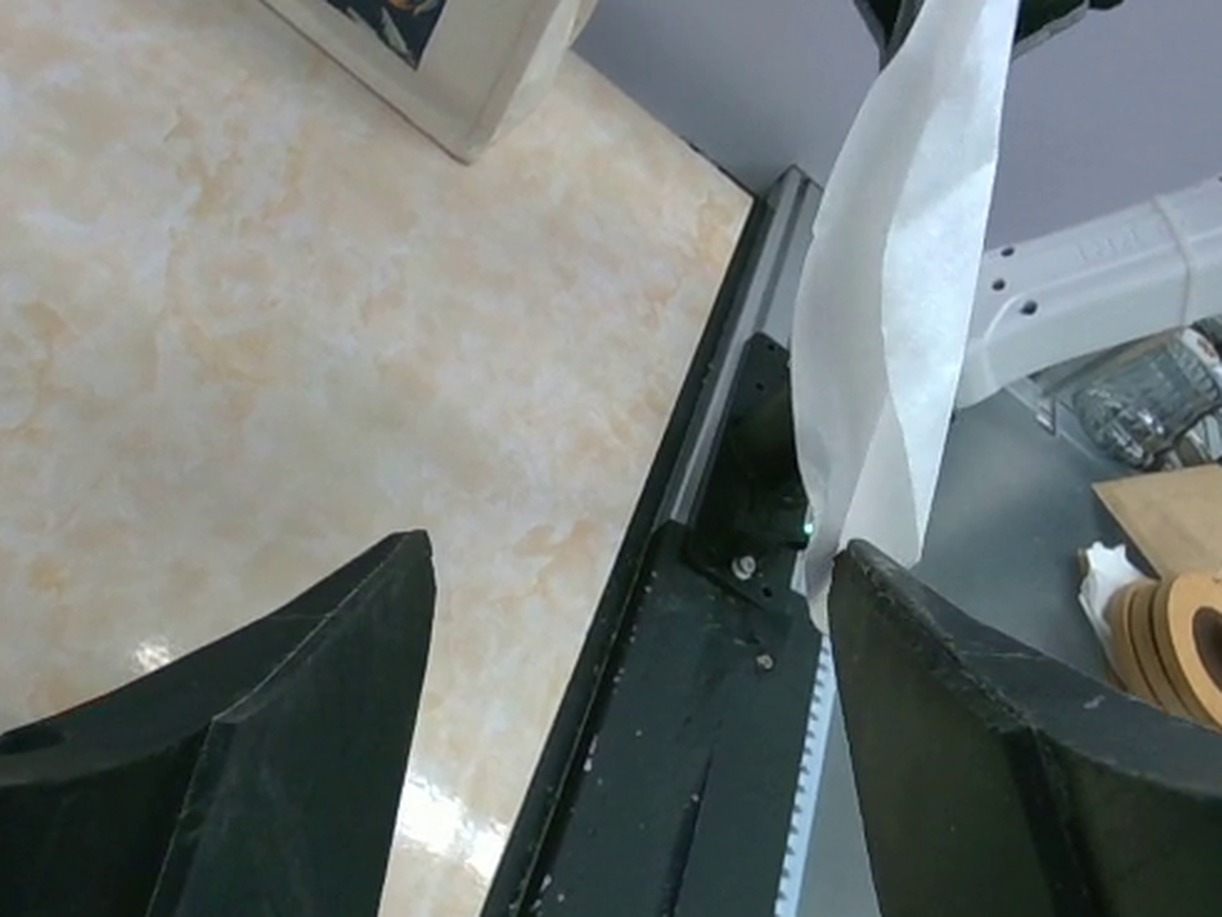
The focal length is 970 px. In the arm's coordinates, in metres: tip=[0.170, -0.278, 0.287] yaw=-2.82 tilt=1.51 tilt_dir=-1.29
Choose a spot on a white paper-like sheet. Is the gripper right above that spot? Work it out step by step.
White paper-like sheet: pixel (900, 224)
Going straight down, the gripper lands at: (230, 880)
Error right in the image: about -0.003 m
Error up in the image: about 0.011 m
Image right, in the arm's axes = (cos(yaw), sin(yaw)) = (cos(-2.82), sin(-2.82)) = (-0.949, -0.316)
Image up, in the arm's axes = (-sin(yaw), cos(yaw)) = (0.316, -0.949)
Move = error right * image right + error up * image up = -0.003 * (-0.949, -0.316) + 0.011 * (0.316, -0.949) = (0.006, -0.009) m
Goal = tip + move = (0.170, -0.278) + (0.006, -0.009) = (0.176, -0.287) m
Length of the move = sqrt(0.006^2 + (-0.009)^2) = 0.011 m
Lined up (within 0.02 m)? 0.011 < 0.02, so yes
